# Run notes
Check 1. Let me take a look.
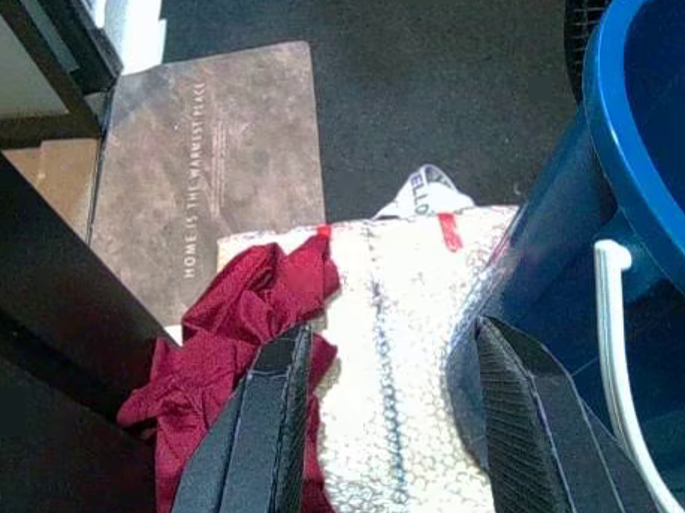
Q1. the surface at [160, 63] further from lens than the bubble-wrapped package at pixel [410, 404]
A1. Yes

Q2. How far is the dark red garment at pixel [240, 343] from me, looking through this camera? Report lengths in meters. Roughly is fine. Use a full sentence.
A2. Looking through the camera, the dark red garment at pixel [240, 343] is about 0.50 m away.

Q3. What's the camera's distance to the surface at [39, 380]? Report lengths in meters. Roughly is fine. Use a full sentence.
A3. The z-distance from the camera to the surface at [39, 380] is 0.33 m.

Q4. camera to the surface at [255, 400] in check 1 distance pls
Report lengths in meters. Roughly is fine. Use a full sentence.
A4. Relative to the camera, the surface at [255, 400] in check 1 sits at a depth of 0.09 m.

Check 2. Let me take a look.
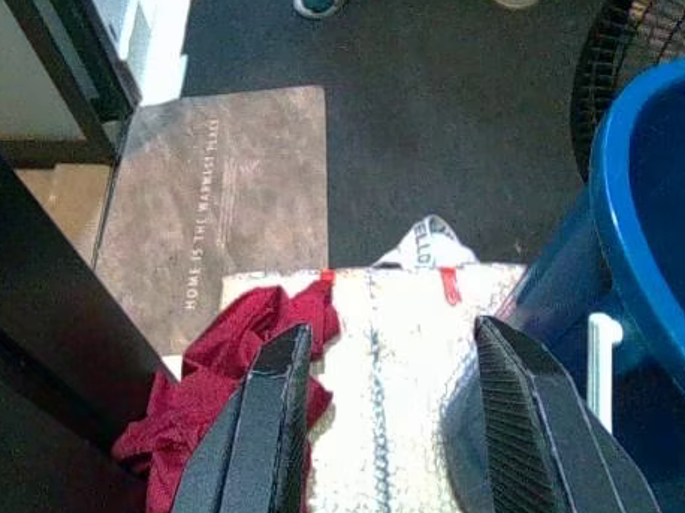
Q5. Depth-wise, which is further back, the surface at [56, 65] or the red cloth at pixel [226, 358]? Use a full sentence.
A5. Comparing the surface at [56, 65] with the red cloth at pixel [226, 358], the object at greater depth is the surface at [56, 65].

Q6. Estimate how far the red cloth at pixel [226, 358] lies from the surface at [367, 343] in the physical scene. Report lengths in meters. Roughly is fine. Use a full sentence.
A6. The surface at [367, 343] and the red cloth at pixel [226, 358] are 0.14 m apart.

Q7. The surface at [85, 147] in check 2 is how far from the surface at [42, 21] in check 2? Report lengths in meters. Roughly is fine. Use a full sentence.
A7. The real-world distance between the surface at [42, 21] in check 2 and the surface at [85, 147] in check 2 is approximately 0.25 m.

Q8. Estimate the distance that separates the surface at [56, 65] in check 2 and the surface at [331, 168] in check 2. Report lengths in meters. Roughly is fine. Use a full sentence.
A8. A string stretched from the surface at [56, 65] in check 2 to the surface at [331, 168] in check 2 would measure 0.46 m.

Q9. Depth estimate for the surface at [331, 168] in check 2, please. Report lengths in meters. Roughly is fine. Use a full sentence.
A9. In camera coordinates, the surface at [331, 168] in check 2 has a depth of 1.03 m.

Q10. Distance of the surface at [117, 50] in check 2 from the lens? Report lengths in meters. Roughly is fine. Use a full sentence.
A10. From the look of it, the surface at [117, 50] in check 2 is 1.11 m from the camera.

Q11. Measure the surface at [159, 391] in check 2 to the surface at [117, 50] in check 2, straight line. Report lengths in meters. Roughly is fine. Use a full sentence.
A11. Measured in 3D, the distance from the surface at [159, 391] in check 2 to the surface at [117, 50] in check 2 is 0.81 m.

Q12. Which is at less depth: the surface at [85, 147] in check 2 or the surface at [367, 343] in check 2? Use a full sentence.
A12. Measured from the camera, the closer of the surface at [85, 147] in check 2 and the surface at [367, 343] in check 2 is the surface at [367, 343] in check 2.

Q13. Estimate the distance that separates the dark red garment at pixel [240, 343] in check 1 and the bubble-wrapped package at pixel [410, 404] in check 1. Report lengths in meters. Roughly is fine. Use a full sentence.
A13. Taking depth into account, the dark red garment at pixel [240, 343] in check 1 and the bubble-wrapped package at pixel [410, 404] in check 1 are 0.15 m apart.

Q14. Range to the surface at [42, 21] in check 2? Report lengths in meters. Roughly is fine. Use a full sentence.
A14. The range from the camera to the surface at [42, 21] in check 2 is 0.90 m.

